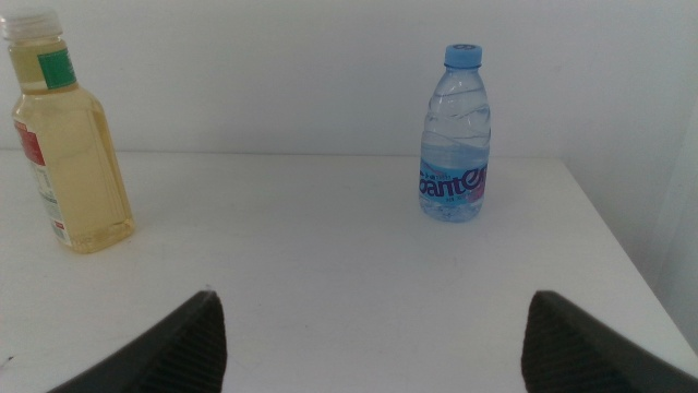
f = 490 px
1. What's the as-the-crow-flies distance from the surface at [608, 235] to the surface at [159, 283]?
40.4 cm
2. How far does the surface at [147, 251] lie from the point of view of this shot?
45.6 cm
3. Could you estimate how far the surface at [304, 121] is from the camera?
63.1 cm
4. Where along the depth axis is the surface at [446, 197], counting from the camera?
46.7 cm
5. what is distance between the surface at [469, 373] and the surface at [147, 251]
30.2 cm
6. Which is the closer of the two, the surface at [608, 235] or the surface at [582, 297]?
the surface at [582, 297]
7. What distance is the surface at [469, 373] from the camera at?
31.9 cm
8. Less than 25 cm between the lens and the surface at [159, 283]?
no
